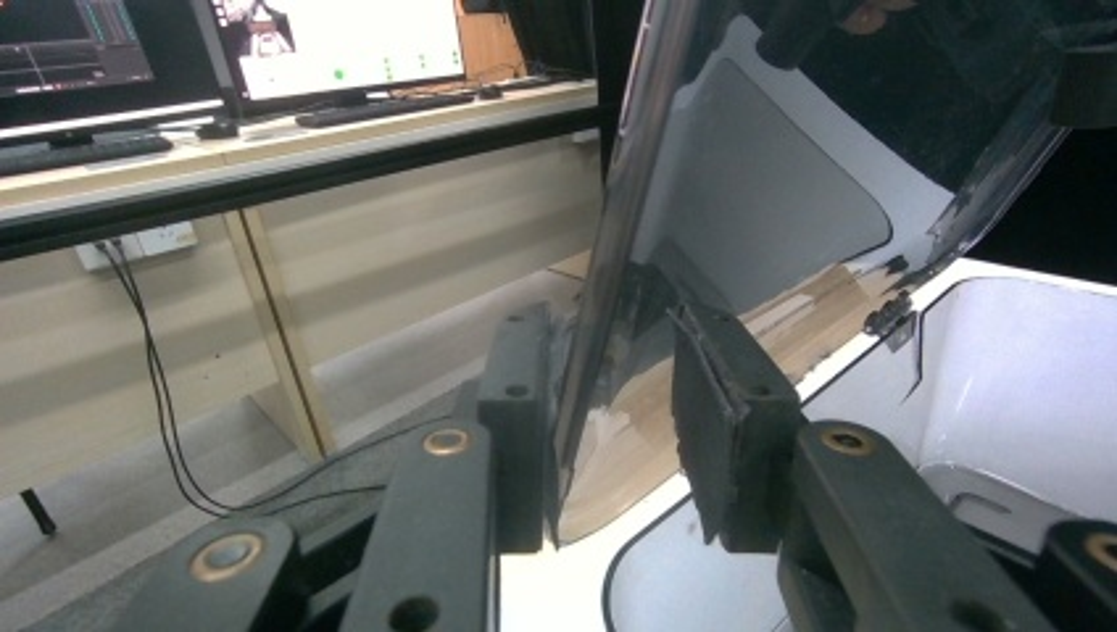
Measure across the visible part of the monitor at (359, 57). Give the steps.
Physical size ≈ 61.1 cm
Edges: (214, 57), (462, 57)
Apparent size = 462 − 214 = 248 px
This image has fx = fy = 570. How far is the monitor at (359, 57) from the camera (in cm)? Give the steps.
Distance = focal length × physical size ÷ apparent size = 570 × 61.1 ÷ 248 = 140.4 cm
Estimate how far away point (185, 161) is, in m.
1.001
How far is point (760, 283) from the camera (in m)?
0.138
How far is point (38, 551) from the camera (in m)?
1.188
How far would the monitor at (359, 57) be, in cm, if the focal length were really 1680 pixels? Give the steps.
Distance = focal length × physical size ÷ apparent size = 1680 × 61.1 ÷ 248 = 413.9 cm
